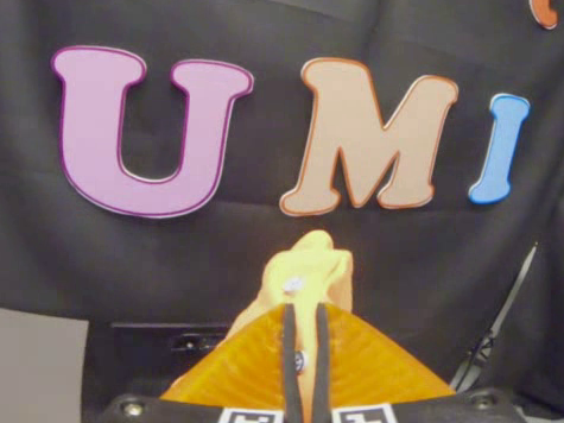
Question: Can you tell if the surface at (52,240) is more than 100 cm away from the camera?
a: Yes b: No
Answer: b: No

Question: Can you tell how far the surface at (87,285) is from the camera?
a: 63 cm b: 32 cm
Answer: a: 63 cm

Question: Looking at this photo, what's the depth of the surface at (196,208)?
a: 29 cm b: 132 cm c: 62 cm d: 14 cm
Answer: c: 62 cm

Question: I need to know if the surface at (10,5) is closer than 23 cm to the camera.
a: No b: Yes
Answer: a: No

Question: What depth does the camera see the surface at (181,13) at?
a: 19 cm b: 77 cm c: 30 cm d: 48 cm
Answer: d: 48 cm

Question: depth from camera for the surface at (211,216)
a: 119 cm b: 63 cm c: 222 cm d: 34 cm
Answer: b: 63 cm

